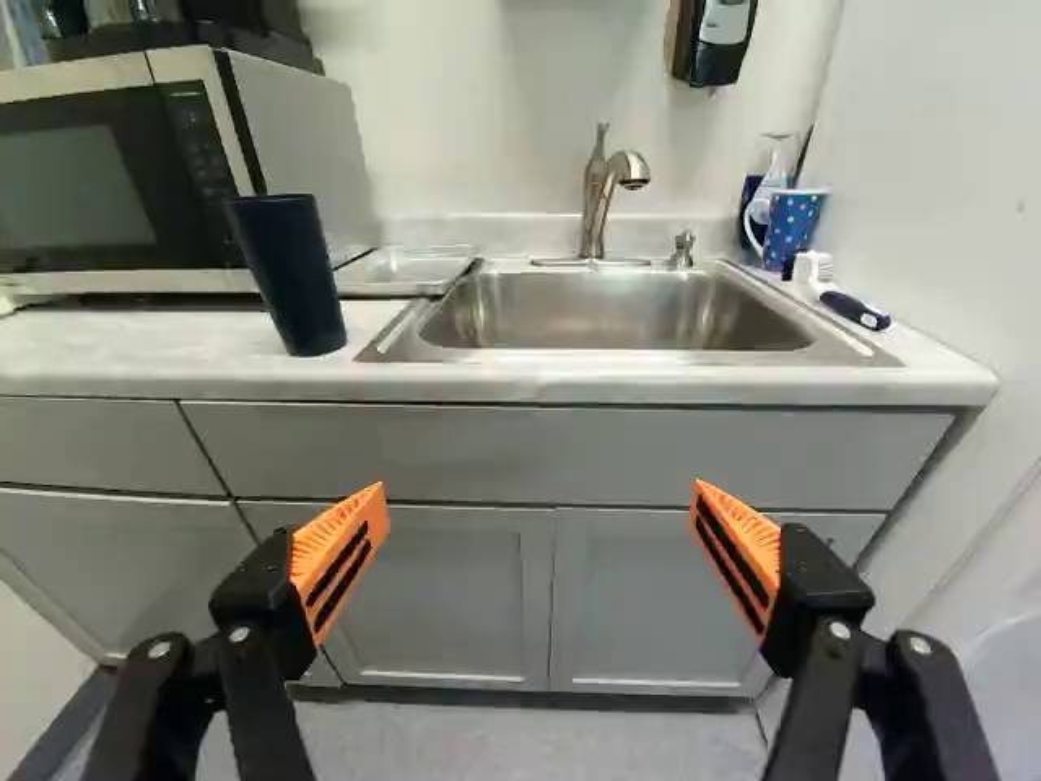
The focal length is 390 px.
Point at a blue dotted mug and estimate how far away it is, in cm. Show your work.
Location: (791, 225)
Edges: (767, 221), (812, 237)
Apparent size = √((812 − 767)² + (237 − 221)²) = 48 px
True size ≈ 8.5 cm
Distance from the camera = focal length × true size / apparent size = 390 × 8.5 / 48 = 69.1 cm
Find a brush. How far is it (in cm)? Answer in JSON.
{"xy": [853, 309], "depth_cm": 53.5}
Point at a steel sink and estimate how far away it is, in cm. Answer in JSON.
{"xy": [618, 313], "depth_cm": 83.6}
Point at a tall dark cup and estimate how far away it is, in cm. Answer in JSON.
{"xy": [291, 274], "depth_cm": 41.9}
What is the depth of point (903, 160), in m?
0.53
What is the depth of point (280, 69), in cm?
53.8
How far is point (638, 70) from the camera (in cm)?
75.6
